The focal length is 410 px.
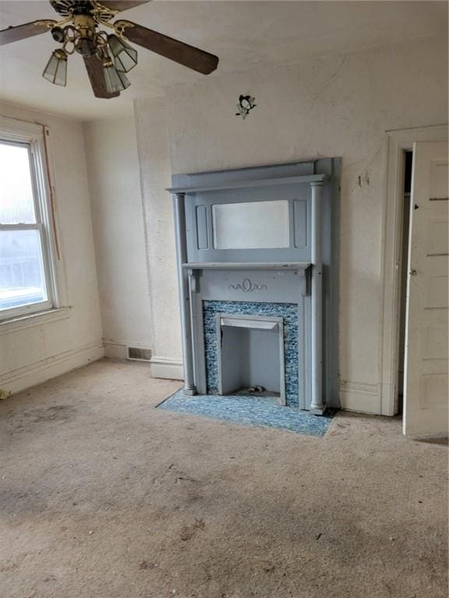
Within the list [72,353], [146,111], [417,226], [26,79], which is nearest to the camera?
[417,226]

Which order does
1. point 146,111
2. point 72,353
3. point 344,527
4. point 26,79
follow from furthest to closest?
point 72,353 → point 146,111 → point 26,79 → point 344,527

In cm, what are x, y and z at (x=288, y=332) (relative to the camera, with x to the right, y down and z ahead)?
(48, 25, 307)

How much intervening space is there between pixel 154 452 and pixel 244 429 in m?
0.63

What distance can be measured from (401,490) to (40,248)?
11.5ft

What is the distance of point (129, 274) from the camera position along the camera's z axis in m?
4.29

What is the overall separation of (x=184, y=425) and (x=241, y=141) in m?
2.12

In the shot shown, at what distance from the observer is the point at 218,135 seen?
3.11 metres

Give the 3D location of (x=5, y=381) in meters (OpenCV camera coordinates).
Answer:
(-1.89, 0.71, 3.54)

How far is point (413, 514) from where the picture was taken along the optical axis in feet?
6.42

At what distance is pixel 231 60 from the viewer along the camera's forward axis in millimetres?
2738

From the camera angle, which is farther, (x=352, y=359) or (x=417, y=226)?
(x=352, y=359)

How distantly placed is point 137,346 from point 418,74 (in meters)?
3.41

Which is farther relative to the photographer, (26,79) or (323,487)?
(26,79)

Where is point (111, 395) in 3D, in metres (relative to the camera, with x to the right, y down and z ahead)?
(-0.97, 0.83, 3.52)

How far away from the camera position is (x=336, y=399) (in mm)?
3062

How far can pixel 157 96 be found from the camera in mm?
3420

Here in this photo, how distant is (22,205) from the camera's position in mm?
3703

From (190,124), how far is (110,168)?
4.35 feet

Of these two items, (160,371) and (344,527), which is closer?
(344,527)

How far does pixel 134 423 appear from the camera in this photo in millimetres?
2965

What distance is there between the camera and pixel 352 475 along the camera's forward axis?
2.27 m

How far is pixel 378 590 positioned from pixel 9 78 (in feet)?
12.1
